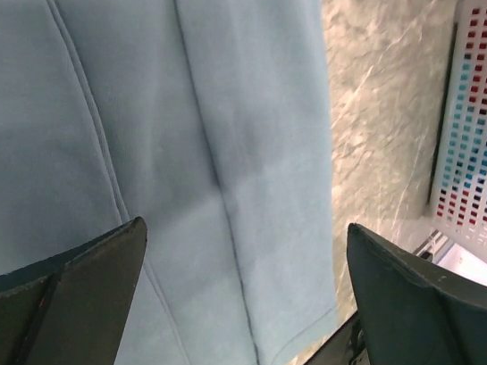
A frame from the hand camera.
Input: In a straight line, how far is the grey-blue cloth seen at <155, 95> from the fingertips?
A: 2.9 inches B: 7.0 inches C: 4.5 inches
Output: A
